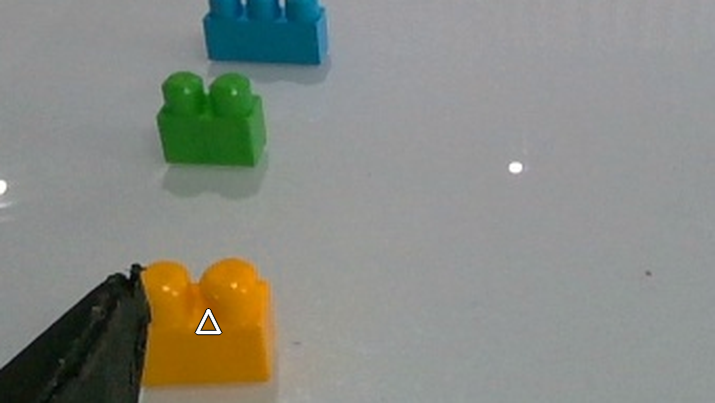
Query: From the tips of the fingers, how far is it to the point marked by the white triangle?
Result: 0.310 m
